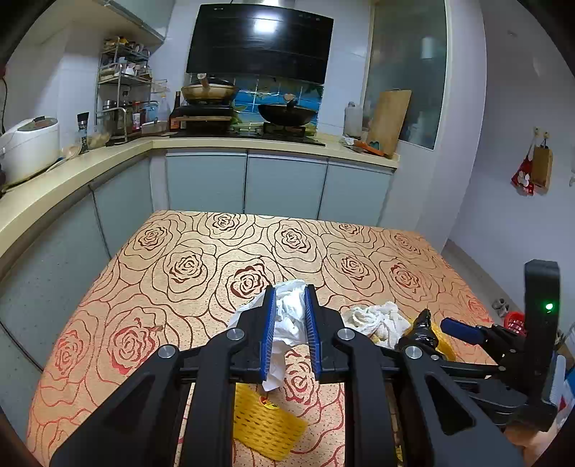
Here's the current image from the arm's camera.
please estimate depth for the point at (418, 283)
Give it in cm.
33.2 centimeters.
How far does the point at (346, 359) sit from the point at (418, 283)? Give it in cm.
33.7 centimeters.
Which is closer: the point at (461, 274), the point at (389, 206)?
The point at (389, 206).
Could you estimate how far the point at (246, 71) is from the camera? Give it in cm.
102.8 centimeters.
